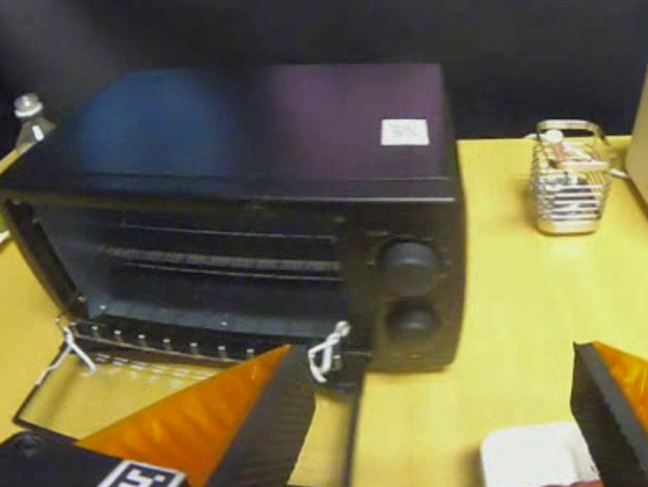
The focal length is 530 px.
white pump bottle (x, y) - Not visible.
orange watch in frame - No.
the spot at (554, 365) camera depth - 38.6 cm.
